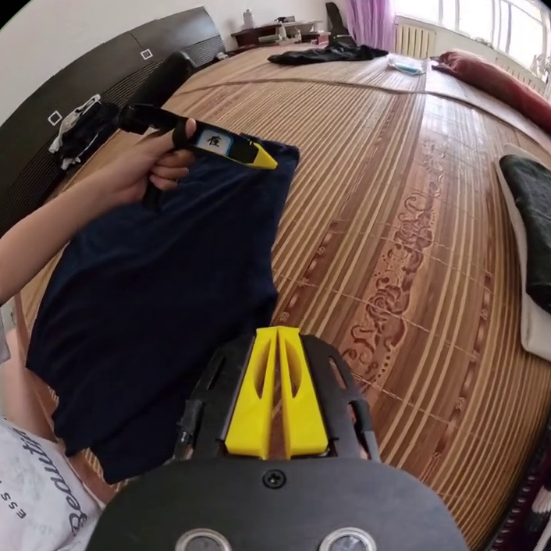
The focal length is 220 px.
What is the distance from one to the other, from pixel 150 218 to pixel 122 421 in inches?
18.31

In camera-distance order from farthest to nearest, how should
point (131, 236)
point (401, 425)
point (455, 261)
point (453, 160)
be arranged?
point (131, 236) > point (453, 160) > point (455, 261) > point (401, 425)

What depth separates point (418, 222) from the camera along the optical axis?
0.991ft

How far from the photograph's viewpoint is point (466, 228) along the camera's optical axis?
28.0 cm

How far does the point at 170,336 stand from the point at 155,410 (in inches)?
4.88

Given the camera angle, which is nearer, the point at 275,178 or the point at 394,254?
the point at 394,254

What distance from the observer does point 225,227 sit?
410mm

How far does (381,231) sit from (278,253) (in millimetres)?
165

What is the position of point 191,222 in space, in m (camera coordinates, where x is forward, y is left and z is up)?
(0.447, 0.178, 0.117)

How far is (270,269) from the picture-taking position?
0.345 metres

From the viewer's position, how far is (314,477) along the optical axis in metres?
0.038

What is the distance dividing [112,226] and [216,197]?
34.6 cm

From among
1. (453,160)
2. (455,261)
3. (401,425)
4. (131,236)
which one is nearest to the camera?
(401,425)

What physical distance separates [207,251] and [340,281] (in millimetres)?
243

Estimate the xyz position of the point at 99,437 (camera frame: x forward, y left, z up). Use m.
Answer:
(0.256, 0.339, -0.290)

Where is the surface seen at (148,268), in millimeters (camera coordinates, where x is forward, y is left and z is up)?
(418, 265, 20)

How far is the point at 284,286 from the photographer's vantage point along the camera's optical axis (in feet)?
1.064

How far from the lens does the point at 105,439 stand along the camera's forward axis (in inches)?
10.03

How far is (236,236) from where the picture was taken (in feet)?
1.291

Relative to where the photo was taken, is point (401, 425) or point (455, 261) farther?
point (455, 261)

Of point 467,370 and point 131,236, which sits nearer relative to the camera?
point 467,370

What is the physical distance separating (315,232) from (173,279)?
0.267m

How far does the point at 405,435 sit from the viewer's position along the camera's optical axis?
0.175 m
